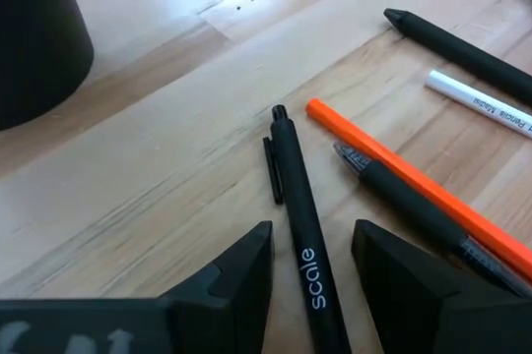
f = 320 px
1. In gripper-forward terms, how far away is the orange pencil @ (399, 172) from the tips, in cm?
1.2 cm
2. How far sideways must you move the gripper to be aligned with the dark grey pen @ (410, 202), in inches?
Right by 1.3 in
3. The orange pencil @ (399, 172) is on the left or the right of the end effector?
Right
